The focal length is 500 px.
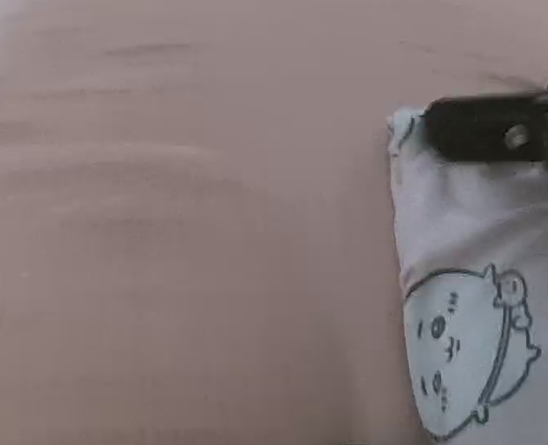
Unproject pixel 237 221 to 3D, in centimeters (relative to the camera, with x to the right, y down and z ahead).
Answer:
(-1.1, -0.1, 15.7)

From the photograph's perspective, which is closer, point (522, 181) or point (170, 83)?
point (522, 181)

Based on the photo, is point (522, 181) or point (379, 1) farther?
point (379, 1)

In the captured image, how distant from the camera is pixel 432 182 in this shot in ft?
0.502

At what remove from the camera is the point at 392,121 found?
17.8 cm

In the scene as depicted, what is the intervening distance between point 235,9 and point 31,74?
92 mm

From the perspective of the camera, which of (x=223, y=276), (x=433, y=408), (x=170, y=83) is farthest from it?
(x=170, y=83)

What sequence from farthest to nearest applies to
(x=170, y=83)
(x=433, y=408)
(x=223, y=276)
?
(x=170, y=83), (x=223, y=276), (x=433, y=408)

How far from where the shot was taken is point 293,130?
17.7 cm

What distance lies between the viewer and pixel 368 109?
0.186 m

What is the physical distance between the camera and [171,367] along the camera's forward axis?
132mm

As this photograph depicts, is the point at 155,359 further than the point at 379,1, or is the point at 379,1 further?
the point at 379,1

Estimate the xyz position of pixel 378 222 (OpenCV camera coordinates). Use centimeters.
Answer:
(3.3, 0.0, 15.9)

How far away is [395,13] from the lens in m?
0.224

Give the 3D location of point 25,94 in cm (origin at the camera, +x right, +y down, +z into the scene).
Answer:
(-10.3, -5.6, 18.6)

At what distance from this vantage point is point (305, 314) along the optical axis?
5.56 inches

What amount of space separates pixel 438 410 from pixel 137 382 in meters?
0.081

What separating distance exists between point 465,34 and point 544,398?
179mm

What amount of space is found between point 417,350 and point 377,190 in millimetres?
60

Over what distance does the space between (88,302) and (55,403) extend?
0.100 ft

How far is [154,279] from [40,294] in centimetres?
3.7

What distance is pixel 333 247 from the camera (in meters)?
0.153

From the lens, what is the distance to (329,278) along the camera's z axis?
0.484ft
